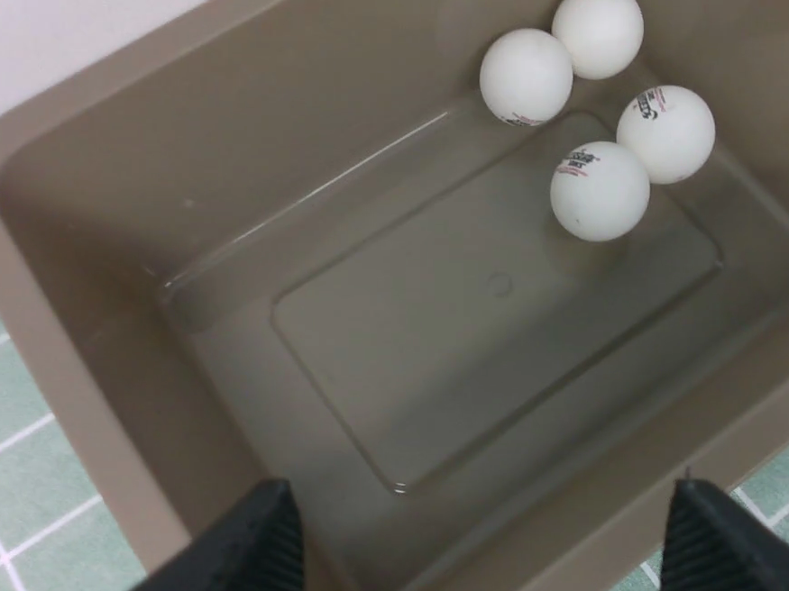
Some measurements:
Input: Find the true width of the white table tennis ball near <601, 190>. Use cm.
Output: 3.9 centimetres
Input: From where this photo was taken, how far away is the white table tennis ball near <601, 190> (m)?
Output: 0.318 metres
